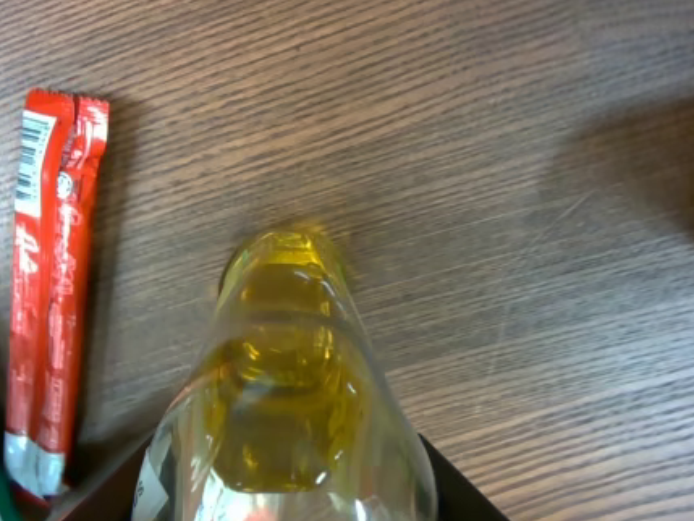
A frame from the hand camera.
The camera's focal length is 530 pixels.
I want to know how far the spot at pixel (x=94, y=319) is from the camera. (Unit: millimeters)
183
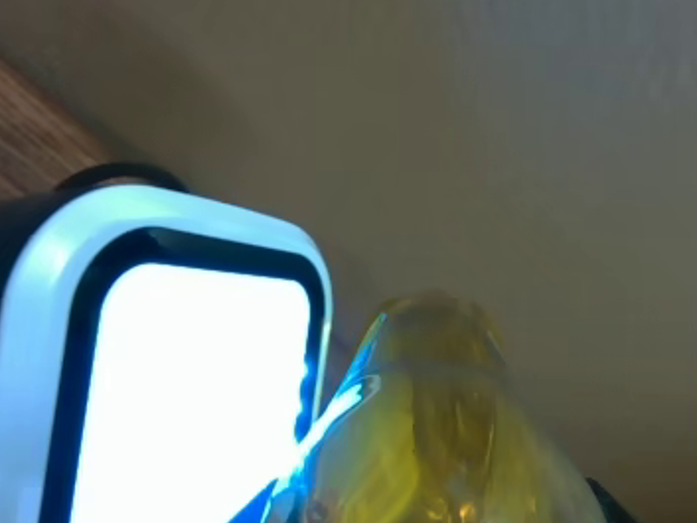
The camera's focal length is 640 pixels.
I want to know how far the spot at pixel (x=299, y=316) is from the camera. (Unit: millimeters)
163
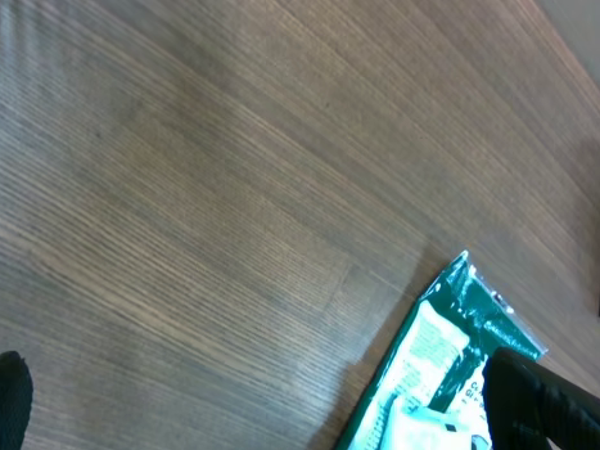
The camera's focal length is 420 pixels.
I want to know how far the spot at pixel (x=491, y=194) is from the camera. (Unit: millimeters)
344
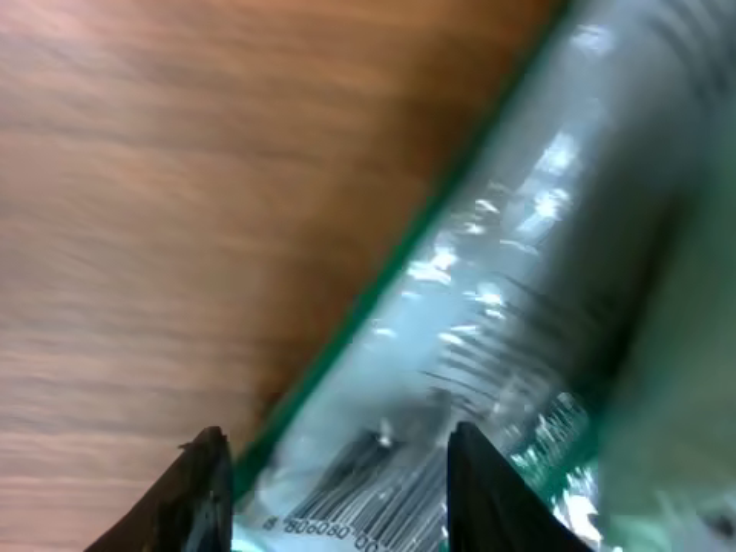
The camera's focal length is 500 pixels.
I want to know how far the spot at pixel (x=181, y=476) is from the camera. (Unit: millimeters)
72
